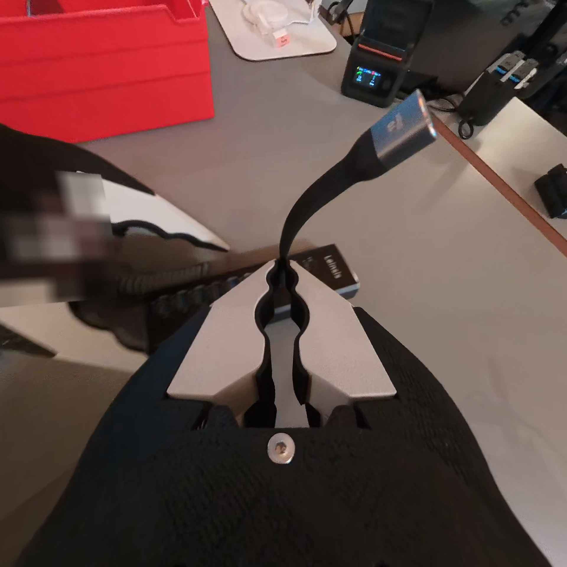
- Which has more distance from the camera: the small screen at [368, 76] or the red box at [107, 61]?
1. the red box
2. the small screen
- 2
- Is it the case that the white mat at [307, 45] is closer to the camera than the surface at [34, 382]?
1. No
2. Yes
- 1
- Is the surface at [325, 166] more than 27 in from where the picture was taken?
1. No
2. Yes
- 1
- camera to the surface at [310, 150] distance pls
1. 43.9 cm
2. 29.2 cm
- 2
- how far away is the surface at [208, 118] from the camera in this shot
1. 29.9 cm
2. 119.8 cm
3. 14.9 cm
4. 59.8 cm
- 1
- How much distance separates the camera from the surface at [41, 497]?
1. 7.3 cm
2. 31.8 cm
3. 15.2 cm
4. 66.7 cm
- 3
